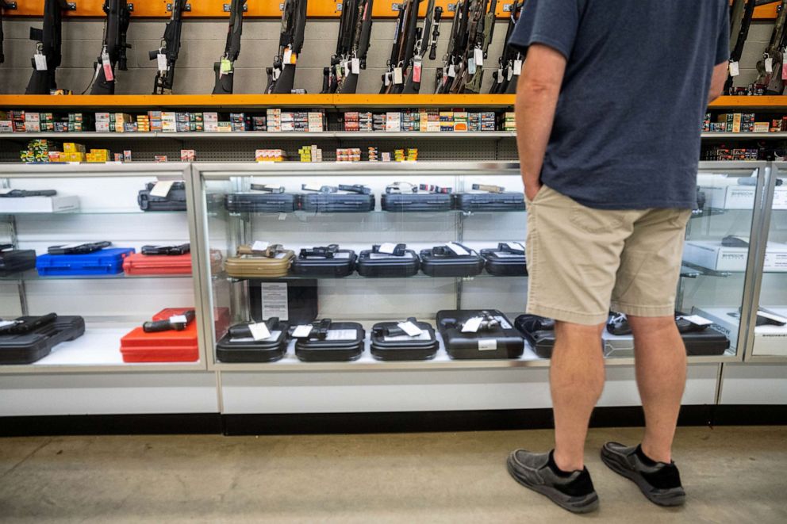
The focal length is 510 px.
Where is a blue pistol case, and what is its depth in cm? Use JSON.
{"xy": [84, 262], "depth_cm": 170.7}
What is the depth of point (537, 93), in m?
1.09
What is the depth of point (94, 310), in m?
1.93
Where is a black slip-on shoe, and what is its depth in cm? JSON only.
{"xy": [553, 481], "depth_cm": 130.8}
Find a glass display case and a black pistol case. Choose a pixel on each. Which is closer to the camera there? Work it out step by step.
Glass display case: pixel (424, 269), depth ≈ 177.1 cm
Black pistol case: pixel (479, 339), depth ≈ 159.0 cm
Depths: 159.0 < 177.1
Answer: black pistol case
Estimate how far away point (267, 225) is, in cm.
186.9
